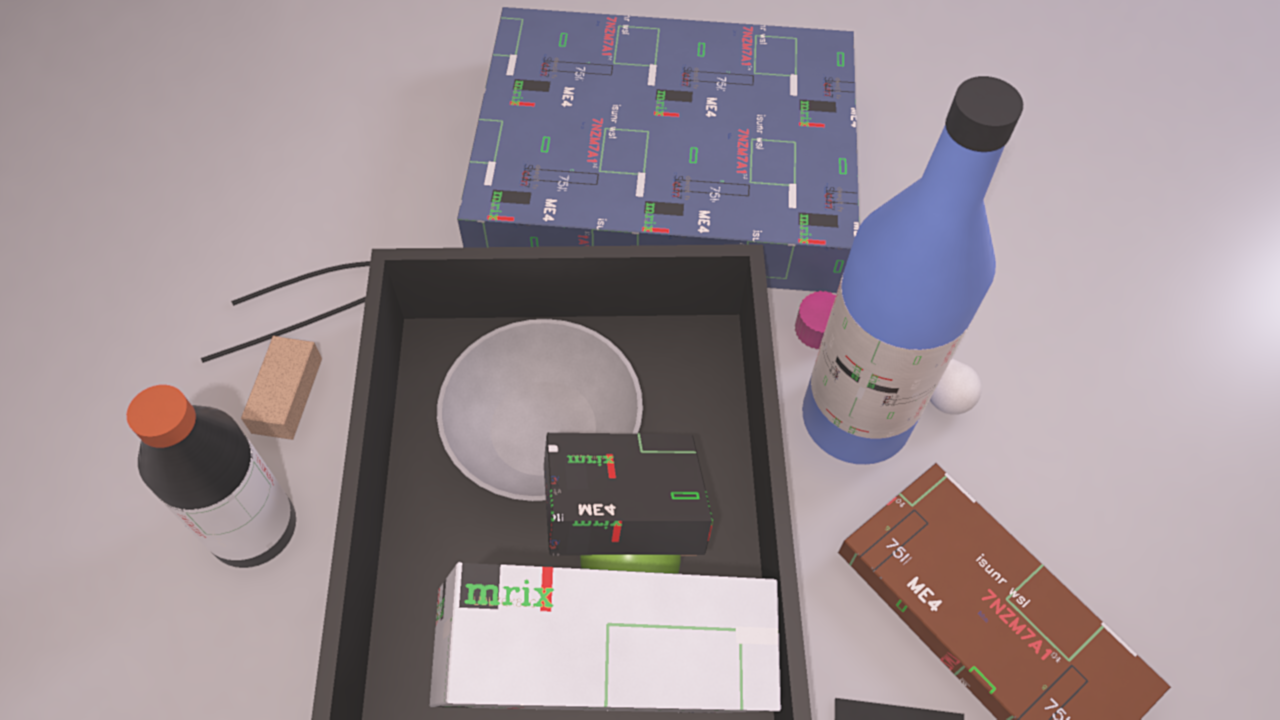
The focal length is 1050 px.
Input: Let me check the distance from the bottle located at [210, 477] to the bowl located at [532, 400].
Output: 22.2 centimeters
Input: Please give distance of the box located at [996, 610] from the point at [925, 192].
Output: 27.3 centimeters
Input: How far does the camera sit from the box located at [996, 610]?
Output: 63.1 centimeters
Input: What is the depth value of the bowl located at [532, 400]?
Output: 71.7 centimeters
